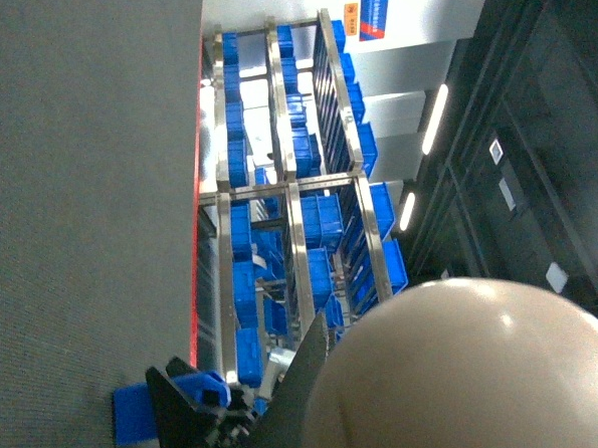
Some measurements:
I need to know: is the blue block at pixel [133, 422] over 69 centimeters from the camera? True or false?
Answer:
False
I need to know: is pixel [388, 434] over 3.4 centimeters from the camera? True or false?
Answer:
True
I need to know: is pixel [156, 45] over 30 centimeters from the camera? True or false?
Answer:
True
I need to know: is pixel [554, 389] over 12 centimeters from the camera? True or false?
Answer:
False
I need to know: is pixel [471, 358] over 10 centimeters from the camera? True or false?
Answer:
False
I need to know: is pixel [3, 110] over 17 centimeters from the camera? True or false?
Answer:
True
